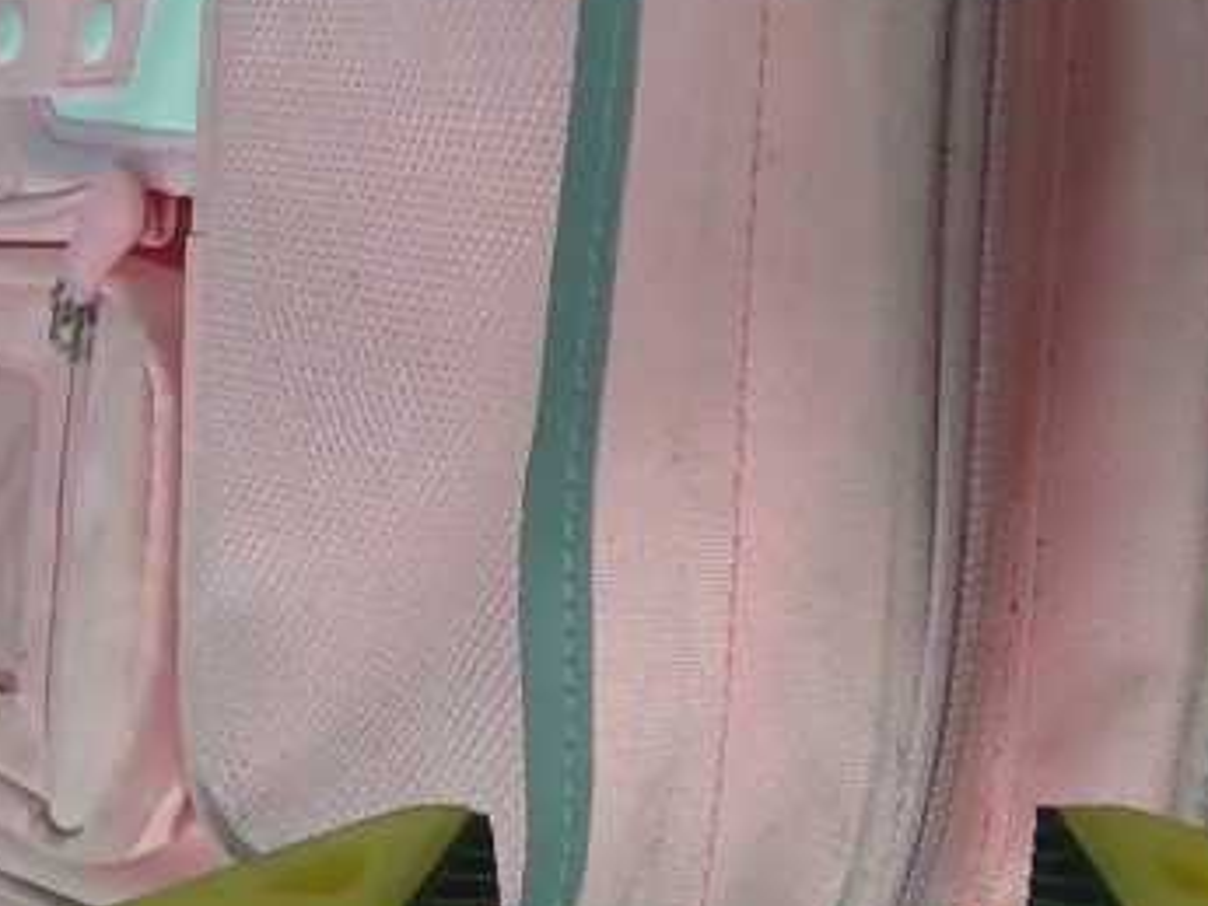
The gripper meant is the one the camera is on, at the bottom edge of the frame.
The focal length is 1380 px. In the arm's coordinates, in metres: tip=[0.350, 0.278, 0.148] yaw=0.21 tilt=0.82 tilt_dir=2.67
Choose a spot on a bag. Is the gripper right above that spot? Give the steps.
Bag: at (1017, 166)
Where the gripper would land: (1160, 703)
Offset right in the image ≈ -0.012 m
Offset up in the image ≈ 0.057 m
Image right, in the arm's axes = (cos(yaw), sin(yaw)) = (cos(0.21), sin(0.21)) = (0.978, 0.208)
Image up, in the arm's axes = (-sin(yaw), cos(yaw)) = (-0.208, 0.978)
Move = offset right × image right + offset up × image up = -0.012 × (0.978, 0.208) + 0.057 × (-0.208, 0.978) = (-0.024, 0.053) m
Goal = tip + move = (0.350, 0.278) + (-0.024, 0.053) = (0.326, 0.331) m
Length of the move = √((-0.024)² + 0.053²) = 0.058 m
Lined up (within 0.02 m)? 0.058 ≥ 0.02, so no
